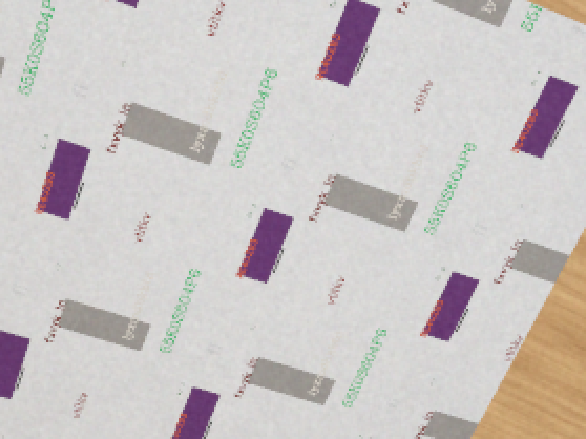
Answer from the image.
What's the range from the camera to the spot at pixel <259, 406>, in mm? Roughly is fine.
328 mm.
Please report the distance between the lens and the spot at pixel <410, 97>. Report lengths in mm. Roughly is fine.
302 mm.
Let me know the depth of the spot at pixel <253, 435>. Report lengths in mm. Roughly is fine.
331 mm.
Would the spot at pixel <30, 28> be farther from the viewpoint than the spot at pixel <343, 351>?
No.
